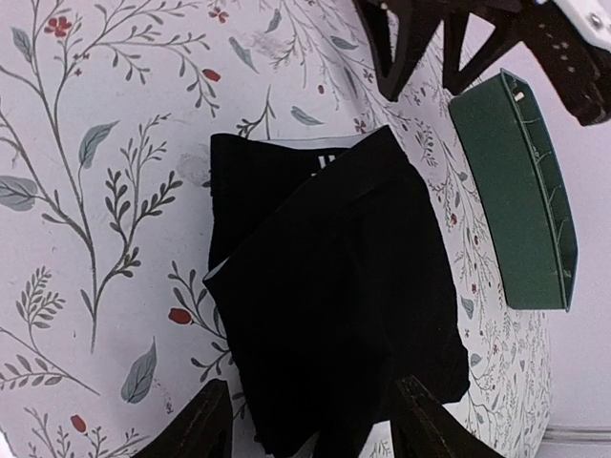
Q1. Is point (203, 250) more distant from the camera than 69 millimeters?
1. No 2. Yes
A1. 2. Yes

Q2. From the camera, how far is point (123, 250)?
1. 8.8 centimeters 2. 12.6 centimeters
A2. 2. 12.6 centimeters

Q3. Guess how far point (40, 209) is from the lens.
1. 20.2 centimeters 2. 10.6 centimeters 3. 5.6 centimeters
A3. 2. 10.6 centimeters

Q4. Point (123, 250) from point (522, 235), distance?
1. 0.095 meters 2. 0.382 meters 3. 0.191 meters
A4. 2. 0.382 meters

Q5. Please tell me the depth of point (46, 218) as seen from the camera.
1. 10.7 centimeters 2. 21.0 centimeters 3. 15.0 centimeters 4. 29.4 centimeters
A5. 1. 10.7 centimeters

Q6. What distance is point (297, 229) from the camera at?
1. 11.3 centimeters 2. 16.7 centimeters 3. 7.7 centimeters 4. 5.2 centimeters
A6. 2. 16.7 centimeters

